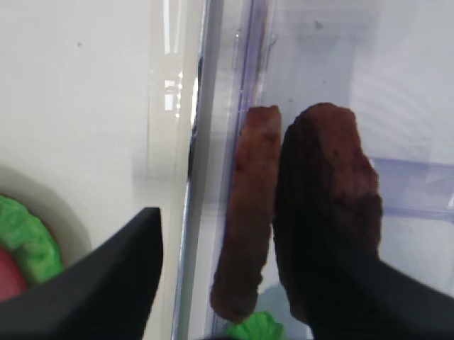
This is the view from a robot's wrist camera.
distance left right from fingers to the tomato slice? (Unit: mm) No need to be exact.
Answer:
104 left
Based on the hand-eye camera, up or down to aim at the tomato slice?
Answer:
down
